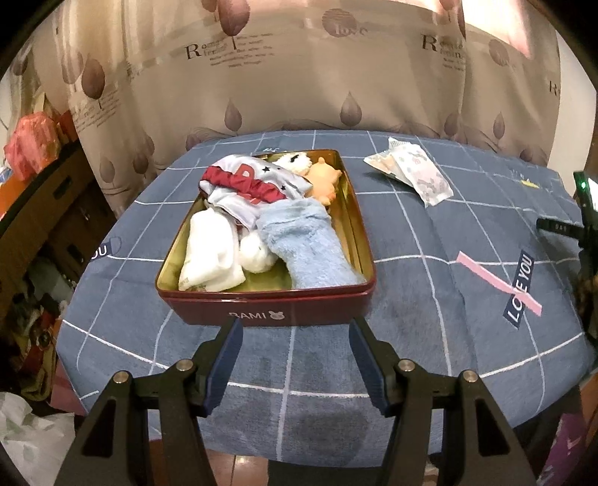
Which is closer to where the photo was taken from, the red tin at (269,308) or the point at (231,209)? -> The red tin at (269,308)
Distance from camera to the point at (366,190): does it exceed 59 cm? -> No
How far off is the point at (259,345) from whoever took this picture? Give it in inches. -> 6.7 in
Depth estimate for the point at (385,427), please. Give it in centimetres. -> 11.3 cm
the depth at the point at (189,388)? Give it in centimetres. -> 6.4 cm
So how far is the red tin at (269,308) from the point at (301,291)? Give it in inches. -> 1.1 in
